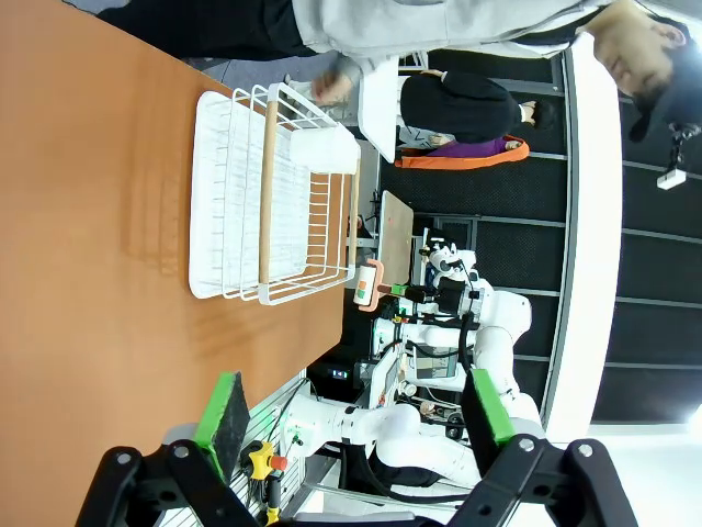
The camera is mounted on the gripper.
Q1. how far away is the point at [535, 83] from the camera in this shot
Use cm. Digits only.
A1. 326.0

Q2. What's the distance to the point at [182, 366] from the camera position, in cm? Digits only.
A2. 54.5

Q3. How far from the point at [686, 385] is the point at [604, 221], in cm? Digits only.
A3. 199.3

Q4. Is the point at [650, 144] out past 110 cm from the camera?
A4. yes

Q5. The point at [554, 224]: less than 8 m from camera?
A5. yes

